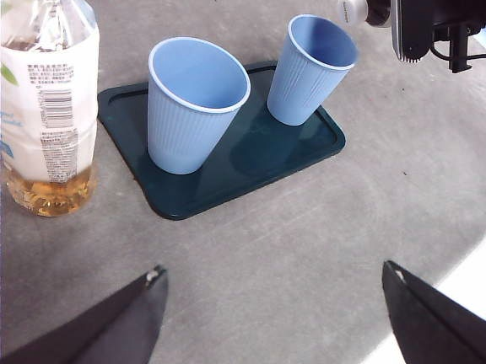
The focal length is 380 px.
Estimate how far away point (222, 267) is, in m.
0.350
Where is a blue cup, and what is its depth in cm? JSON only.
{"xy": [300, 72], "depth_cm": 40.8}
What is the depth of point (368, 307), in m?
0.386
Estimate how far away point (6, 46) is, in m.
0.186
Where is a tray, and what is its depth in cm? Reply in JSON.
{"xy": [259, 150], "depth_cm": 44.0}
